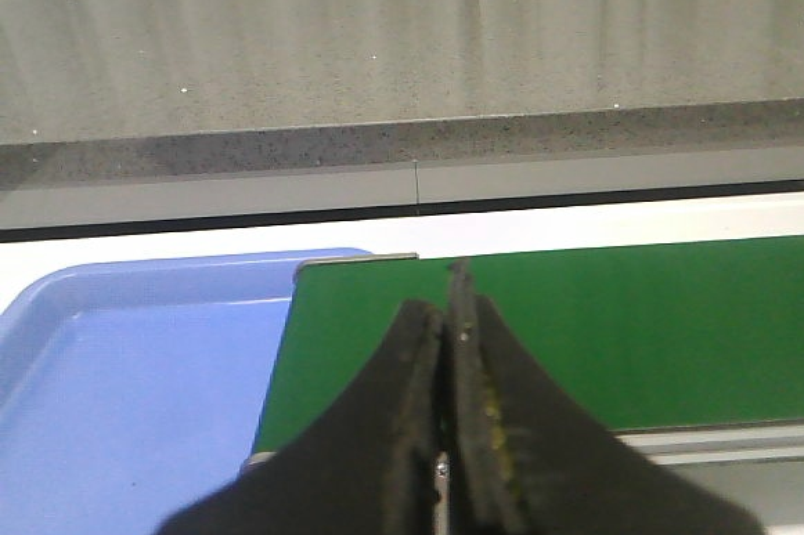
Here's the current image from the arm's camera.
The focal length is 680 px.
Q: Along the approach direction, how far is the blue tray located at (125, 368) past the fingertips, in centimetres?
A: 28.6
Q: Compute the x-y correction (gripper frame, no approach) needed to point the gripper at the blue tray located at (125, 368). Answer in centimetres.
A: left 20.4 / down 19.6
